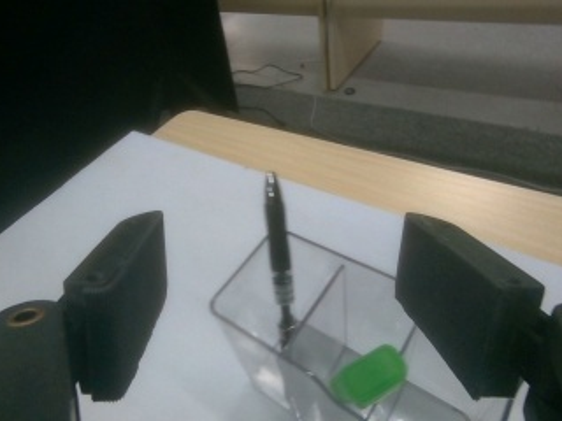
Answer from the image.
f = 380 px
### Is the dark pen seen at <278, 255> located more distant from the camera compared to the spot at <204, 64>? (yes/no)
No

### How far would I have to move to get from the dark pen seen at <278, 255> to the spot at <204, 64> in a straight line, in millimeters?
1281 millimeters

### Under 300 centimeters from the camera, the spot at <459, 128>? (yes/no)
Yes

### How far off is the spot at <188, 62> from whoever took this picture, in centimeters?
134.2 centimeters

